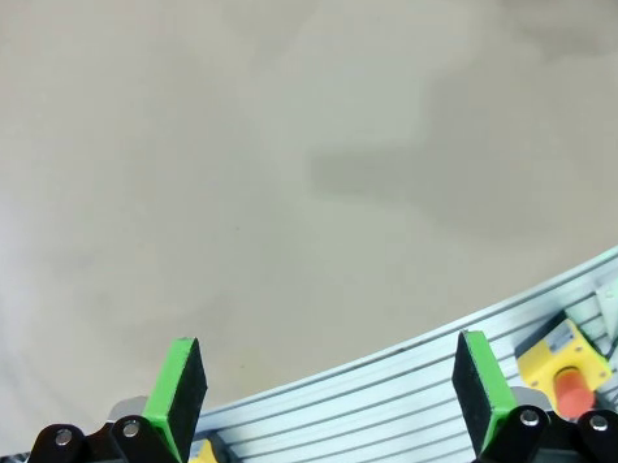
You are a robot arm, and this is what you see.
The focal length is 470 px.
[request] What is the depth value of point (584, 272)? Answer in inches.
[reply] 16.6 inches
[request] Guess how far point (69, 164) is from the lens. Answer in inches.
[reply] 13.3 inches
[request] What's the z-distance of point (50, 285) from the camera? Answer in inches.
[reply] 15.3 inches
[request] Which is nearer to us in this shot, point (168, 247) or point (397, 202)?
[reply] point (397, 202)
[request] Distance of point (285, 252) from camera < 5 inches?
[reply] no
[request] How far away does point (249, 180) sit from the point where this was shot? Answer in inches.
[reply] 12.3 inches
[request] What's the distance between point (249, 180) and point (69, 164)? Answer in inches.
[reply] 6.0 inches
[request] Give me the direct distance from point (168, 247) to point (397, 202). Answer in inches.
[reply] 6.8 inches
